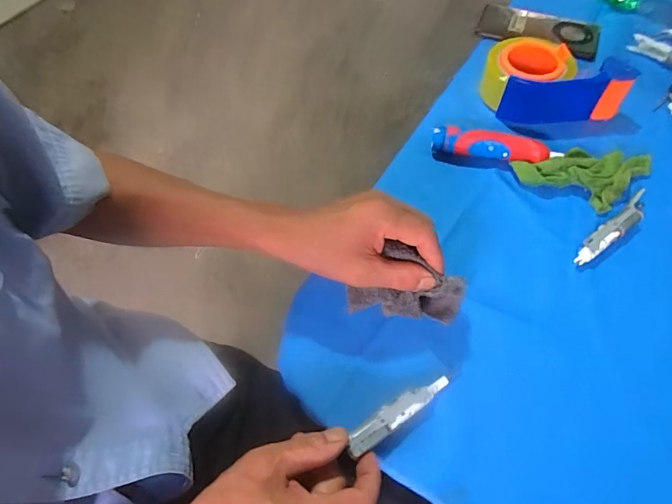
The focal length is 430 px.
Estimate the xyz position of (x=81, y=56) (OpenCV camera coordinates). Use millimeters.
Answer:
(-1017, -780, 1727)

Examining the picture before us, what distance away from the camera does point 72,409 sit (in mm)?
329

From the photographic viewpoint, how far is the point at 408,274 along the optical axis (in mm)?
361

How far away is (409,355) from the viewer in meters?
0.394

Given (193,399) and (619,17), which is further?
(619,17)

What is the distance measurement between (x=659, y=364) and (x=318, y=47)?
170.3 centimetres

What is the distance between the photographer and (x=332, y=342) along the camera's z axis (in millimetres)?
403

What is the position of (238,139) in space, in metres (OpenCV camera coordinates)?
(-0.336, -0.388, 1.495)

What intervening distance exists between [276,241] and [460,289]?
160mm

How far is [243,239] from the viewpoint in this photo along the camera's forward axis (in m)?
0.374

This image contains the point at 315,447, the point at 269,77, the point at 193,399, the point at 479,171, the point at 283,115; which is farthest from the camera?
the point at 269,77

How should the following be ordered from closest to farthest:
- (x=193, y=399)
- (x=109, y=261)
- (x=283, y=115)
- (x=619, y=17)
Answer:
(x=193, y=399)
(x=619, y=17)
(x=109, y=261)
(x=283, y=115)

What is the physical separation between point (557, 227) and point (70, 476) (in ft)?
1.618

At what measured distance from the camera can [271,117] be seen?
1485 millimetres

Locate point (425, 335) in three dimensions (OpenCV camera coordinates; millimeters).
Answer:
(83, 78, 401)

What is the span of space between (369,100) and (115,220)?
4.720 ft

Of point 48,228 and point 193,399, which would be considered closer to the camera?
point 48,228

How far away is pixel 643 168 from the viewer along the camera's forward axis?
48.2 cm

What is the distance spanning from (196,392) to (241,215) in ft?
0.548

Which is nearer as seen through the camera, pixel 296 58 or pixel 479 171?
pixel 479 171

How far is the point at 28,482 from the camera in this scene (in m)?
0.290

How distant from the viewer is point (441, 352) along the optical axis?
1.298ft

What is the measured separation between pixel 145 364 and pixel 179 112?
1345 mm
